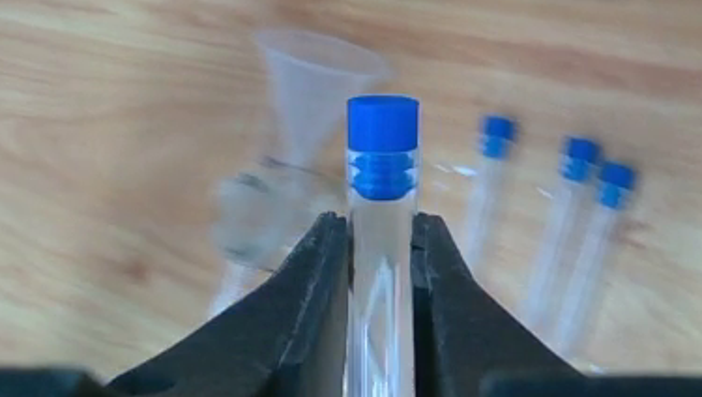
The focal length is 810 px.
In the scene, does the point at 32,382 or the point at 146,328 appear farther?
the point at 146,328

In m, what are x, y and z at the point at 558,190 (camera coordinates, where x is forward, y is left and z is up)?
(0.335, -0.088, 0.004)

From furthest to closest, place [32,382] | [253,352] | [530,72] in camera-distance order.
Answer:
[530,72] > [253,352] > [32,382]

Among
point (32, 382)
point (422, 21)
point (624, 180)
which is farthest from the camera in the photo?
point (422, 21)

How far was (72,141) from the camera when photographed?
0.49 m

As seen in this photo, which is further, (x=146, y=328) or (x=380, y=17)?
(x=146, y=328)

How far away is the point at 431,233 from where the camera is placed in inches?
5.17

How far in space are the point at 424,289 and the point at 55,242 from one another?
1.389 ft

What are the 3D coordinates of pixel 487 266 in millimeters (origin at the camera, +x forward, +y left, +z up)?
(349, -60, -29)

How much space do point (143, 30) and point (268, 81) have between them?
0.10 m

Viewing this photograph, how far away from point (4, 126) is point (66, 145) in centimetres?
5.9

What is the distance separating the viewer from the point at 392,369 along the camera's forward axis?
14.2 centimetres

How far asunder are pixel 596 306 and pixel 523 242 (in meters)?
0.04

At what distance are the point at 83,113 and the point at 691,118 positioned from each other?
34.1 cm

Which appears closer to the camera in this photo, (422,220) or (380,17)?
(422,220)

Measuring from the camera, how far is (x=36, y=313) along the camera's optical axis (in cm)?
49.1

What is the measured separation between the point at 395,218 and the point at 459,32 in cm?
24.0

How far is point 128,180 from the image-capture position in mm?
462

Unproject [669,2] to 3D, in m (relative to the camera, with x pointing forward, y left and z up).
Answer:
(0.315, -0.131, 0.080)

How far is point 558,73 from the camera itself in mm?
338

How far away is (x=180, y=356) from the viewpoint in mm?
87

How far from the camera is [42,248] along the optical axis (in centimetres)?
49.2

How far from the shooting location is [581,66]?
1.093 ft
